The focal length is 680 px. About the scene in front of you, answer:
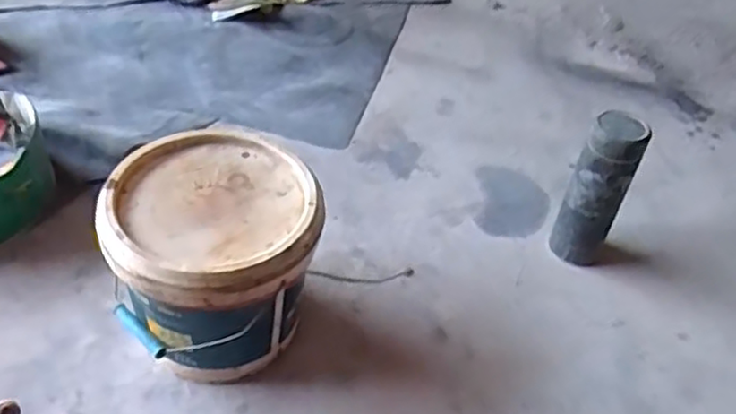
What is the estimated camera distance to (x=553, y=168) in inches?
41.22

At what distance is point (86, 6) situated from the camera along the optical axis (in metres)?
1.25

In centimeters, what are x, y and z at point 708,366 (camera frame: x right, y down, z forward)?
(40.5, 19.0, 80.6)

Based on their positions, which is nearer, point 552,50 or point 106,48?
point 106,48

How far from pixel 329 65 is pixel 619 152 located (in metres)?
0.58

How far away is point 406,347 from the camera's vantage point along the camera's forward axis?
0.79 meters

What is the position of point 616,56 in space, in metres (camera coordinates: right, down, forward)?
(0.473, -0.286, 1.291)

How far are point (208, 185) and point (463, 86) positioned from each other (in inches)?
24.07

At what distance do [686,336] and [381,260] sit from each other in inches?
15.26

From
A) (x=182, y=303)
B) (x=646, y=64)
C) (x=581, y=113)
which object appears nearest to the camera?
(x=182, y=303)

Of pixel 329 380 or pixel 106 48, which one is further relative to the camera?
pixel 106 48

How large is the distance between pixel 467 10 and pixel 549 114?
0.36 meters

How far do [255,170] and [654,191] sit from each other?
619 millimetres

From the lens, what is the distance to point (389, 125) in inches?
42.96

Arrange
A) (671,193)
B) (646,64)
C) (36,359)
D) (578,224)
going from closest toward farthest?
(36,359) < (578,224) < (671,193) < (646,64)

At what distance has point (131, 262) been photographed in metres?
0.60

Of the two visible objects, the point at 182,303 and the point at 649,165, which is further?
the point at 649,165

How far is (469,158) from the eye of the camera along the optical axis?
1.04 metres

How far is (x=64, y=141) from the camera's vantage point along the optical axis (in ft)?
3.15

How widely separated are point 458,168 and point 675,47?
614 mm

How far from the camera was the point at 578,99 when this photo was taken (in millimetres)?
1167

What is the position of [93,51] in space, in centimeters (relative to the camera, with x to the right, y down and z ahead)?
(-46.5, -26.3, 115.0)

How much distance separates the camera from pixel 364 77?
117.8 cm
